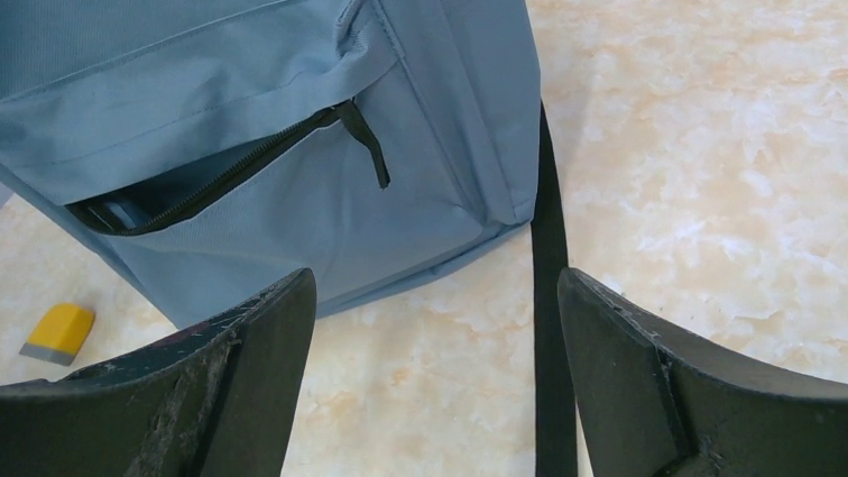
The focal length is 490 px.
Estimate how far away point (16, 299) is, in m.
0.502
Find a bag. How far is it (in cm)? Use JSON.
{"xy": [256, 106], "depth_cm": 26.9}
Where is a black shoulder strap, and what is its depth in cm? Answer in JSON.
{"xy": [556, 455], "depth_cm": 29.8}
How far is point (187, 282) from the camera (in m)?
0.318
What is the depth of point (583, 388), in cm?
12.3
